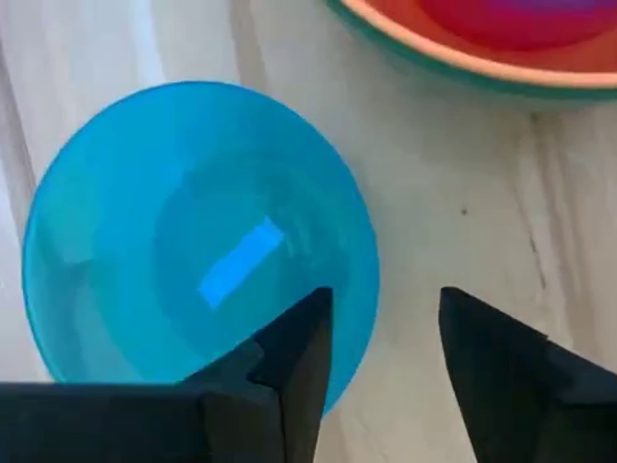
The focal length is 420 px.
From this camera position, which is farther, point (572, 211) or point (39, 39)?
point (39, 39)

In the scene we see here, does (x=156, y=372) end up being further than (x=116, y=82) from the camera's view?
No

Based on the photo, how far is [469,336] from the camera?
8.1cm

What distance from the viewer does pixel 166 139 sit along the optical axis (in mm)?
153

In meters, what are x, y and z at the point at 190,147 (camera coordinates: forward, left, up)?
(0.158, 0.043, 0.031)

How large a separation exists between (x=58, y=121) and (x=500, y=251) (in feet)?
0.673

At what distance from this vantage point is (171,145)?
155 mm

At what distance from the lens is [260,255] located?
0.174m

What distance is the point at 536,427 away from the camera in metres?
0.057

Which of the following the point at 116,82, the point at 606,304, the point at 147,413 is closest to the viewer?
the point at 147,413

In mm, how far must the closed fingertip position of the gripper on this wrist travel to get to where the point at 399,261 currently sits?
58

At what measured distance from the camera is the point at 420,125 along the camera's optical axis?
0.162 meters

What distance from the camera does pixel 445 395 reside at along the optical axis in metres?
0.156

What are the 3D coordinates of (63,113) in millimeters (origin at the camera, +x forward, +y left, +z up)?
(205, 113, 55)

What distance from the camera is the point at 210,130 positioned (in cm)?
15.4

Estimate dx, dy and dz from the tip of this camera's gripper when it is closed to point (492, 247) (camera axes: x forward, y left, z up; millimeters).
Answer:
(46, -50, 14)

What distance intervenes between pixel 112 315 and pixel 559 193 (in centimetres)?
17.3

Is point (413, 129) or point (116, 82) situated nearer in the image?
point (413, 129)

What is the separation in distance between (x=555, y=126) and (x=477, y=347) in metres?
0.114

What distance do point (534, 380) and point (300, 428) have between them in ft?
0.125

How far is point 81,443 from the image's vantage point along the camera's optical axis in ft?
0.123

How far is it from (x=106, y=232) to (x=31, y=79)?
107 mm

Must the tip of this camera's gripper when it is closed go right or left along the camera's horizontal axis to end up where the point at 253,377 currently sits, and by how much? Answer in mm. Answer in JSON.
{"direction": "left", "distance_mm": 29}

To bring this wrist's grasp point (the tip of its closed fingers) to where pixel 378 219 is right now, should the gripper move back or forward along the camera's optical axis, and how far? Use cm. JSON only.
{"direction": "forward", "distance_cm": 5.8}

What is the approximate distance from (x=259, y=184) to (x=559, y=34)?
124 millimetres

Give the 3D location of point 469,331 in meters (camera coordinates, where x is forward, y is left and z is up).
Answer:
(0.081, -0.033, -0.020)

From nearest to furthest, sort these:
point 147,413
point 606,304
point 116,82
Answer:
point 147,413 → point 606,304 → point 116,82
